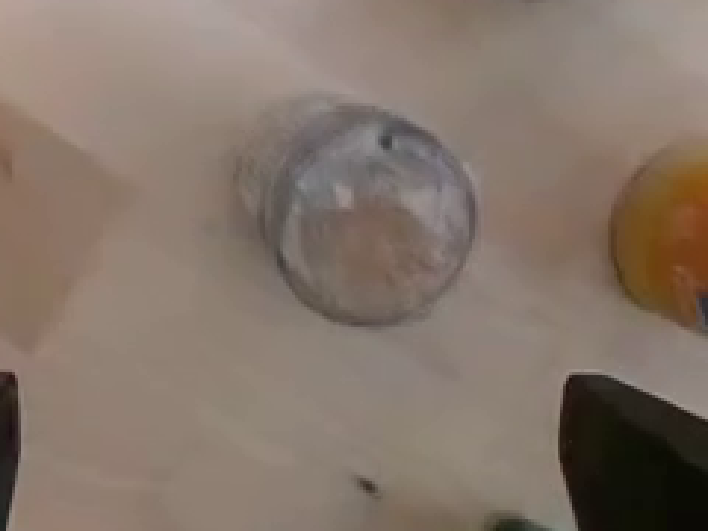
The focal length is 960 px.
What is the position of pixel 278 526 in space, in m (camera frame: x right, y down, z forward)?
(-0.020, 0.067, 0.249)

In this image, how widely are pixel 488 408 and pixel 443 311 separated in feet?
0.097

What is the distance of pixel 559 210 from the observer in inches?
9.63

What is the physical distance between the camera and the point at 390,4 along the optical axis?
22.2 centimetres

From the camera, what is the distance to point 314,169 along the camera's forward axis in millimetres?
174

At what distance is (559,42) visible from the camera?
0.234 meters

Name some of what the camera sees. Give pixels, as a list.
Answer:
- small clear-lidded jar (358,210)

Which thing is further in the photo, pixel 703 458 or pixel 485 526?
pixel 485 526

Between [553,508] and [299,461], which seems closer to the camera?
[299,461]

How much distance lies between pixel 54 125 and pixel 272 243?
65mm

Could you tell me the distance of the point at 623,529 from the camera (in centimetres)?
9.7

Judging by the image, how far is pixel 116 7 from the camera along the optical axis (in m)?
0.207

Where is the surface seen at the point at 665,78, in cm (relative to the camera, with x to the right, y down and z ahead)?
(7.3, -4.5, 24.2)

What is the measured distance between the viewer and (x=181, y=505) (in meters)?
0.241

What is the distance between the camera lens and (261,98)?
0.723ft

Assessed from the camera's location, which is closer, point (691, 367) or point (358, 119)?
point (358, 119)

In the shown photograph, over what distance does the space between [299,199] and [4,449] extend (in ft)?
0.290

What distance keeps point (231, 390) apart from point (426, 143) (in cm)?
9.0
